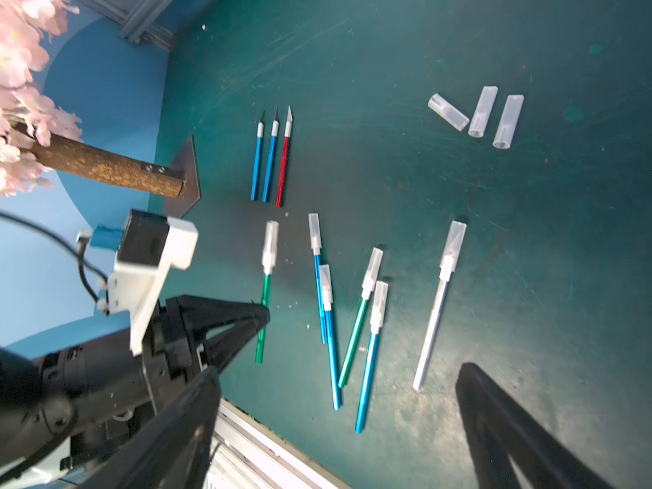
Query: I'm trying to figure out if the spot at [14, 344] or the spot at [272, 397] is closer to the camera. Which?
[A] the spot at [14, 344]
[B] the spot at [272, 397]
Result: B
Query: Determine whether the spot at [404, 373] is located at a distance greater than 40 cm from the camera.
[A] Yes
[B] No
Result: B
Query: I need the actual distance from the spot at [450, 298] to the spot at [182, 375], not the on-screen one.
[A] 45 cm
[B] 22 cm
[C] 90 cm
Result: B
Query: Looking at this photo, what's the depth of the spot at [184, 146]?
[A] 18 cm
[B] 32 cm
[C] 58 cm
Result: C
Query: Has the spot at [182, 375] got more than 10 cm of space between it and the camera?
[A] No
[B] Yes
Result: B
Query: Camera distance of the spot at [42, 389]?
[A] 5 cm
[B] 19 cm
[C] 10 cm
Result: B
